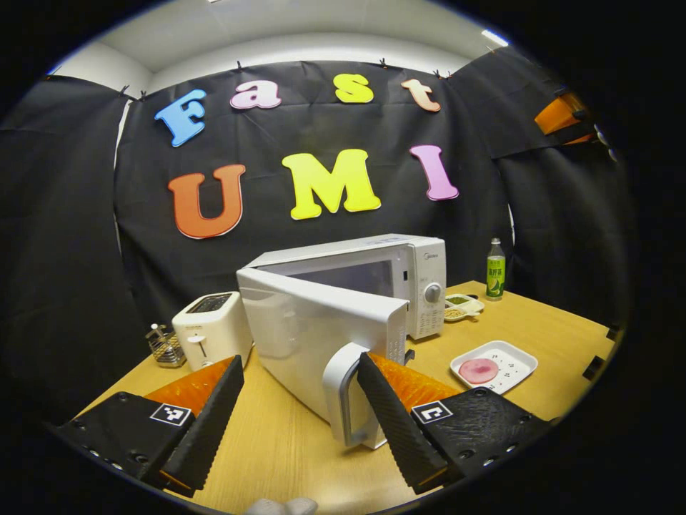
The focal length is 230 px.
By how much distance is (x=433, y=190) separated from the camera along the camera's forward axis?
33.33 inches

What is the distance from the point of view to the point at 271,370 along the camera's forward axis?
1.137 feet

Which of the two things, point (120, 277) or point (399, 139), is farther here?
point (399, 139)

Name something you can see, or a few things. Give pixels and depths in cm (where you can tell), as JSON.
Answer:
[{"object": "green bottle", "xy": [496, 270], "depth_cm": 55.9}, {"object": "white tray", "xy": [511, 357]}, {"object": "wooden table", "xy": [551, 329]}, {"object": "white toaster", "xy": [210, 329], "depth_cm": 34.4}, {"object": "white microwave", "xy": [394, 275], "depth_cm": 42.8}, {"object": "wire basket", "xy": [165, 345]}]

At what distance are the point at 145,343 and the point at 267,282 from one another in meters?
0.823

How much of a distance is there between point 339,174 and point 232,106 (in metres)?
0.582

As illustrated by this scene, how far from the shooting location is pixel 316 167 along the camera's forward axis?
2.570 feet

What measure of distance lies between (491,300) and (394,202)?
20.73 inches

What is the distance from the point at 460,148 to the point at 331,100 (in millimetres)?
634

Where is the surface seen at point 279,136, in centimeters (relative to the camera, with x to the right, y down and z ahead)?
(-22.3, -53.4, 74.3)

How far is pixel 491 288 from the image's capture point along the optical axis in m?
0.576

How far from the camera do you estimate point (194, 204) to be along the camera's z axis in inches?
26.19

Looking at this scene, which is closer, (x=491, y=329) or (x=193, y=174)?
(x=491, y=329)

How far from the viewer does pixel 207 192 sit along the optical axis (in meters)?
0.680

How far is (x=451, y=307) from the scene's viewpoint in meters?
0.576

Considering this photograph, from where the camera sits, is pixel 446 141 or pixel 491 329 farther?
pixel 446 141

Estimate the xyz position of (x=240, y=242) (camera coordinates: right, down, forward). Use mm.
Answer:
(-349, -61, 724)

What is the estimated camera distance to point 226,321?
371mm
